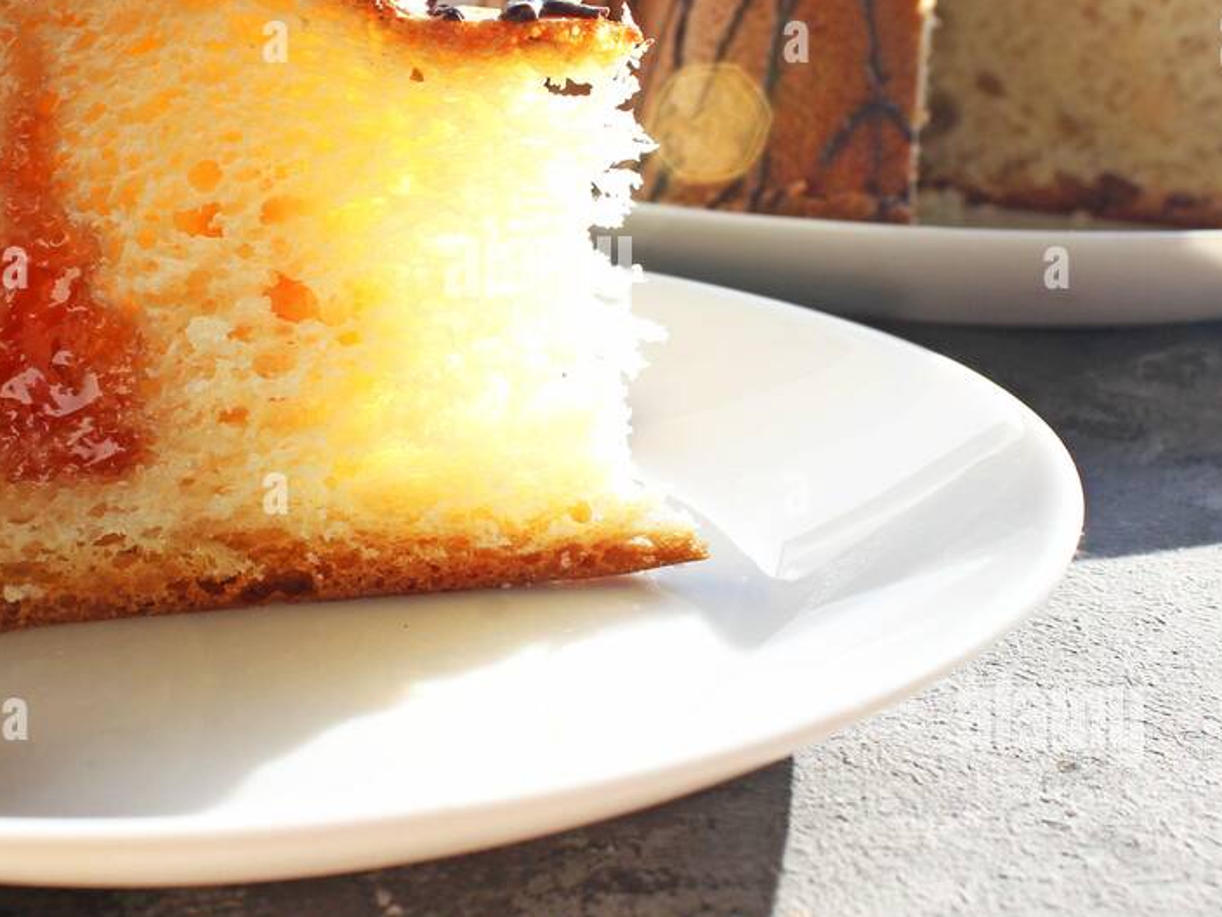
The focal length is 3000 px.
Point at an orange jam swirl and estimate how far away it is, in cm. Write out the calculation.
Pixel: (42, 332)
Opposite edges: (25, 84), (61, 476)
Size in the image = sqrt((61 - 25)**2 + (476 - 84)**2) = 394 px
Actual size ~ 4.0 cm
Depth = focal length * actual size / size in the image = 3000 * 4.0 / 394 = 30.5 cm
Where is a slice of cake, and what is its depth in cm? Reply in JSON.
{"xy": [148, 266], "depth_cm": 30.4}
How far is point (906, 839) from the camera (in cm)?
26.1
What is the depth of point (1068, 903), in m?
0.25
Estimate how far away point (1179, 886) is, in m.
0.25
